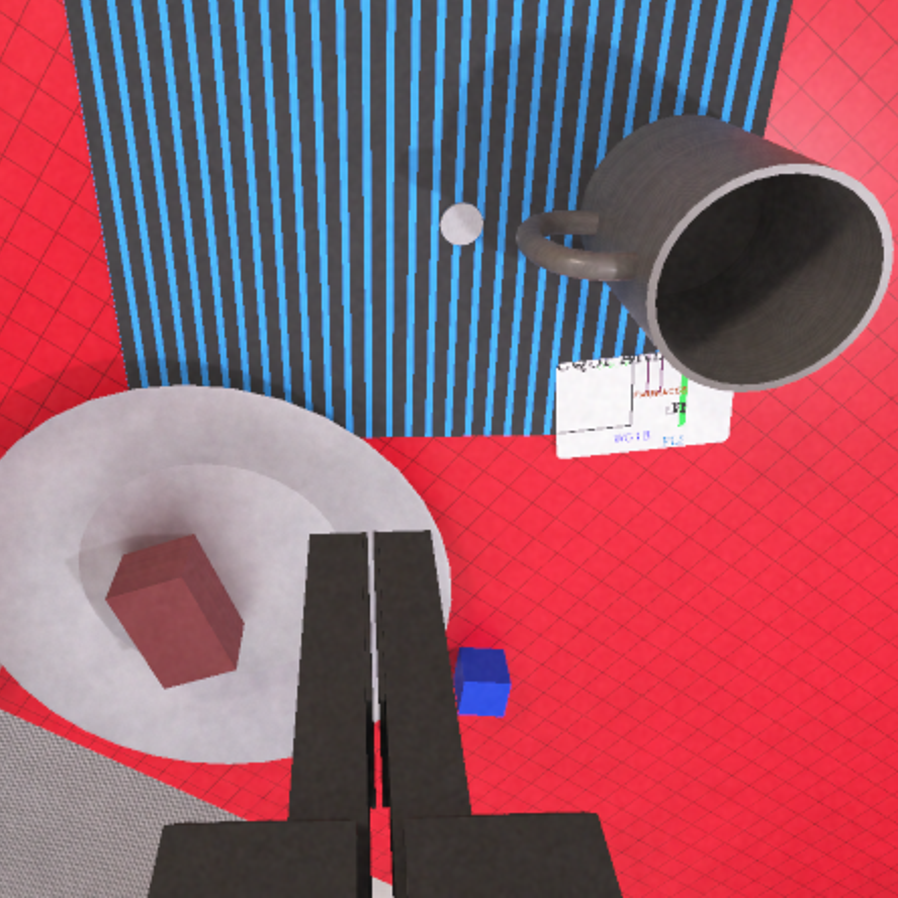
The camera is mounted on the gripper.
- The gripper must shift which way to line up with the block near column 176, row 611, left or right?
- Pretty sure it's left.
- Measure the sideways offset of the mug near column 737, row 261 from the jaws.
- That's 16.8 cm to the right.
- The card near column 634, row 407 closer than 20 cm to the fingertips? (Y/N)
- N
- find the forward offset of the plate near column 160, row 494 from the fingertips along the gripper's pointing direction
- Looks like 26.2 cm.
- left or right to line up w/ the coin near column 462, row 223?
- For the coin near column 462, row 223, it's right.
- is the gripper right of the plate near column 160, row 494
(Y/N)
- Y
